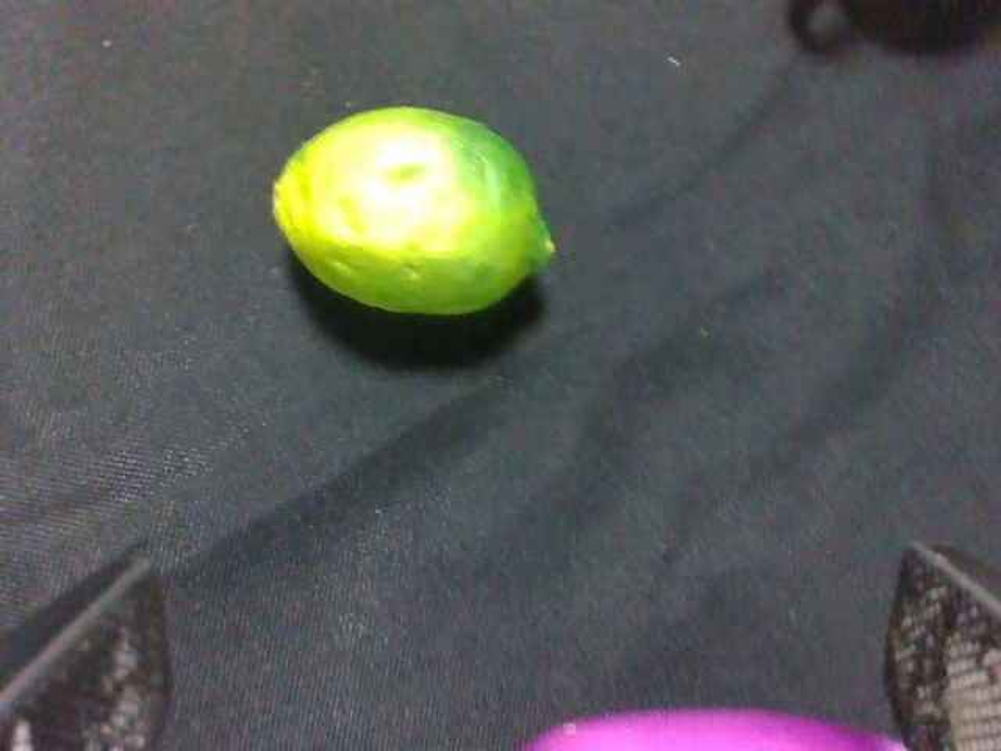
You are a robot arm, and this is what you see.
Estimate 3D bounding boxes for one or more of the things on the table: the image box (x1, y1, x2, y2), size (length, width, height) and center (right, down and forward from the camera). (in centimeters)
1. green lime: [274, 106, 554, 314], [7.7, 6.5, 5.8], [-2.9, -4.8, 31.2] cm

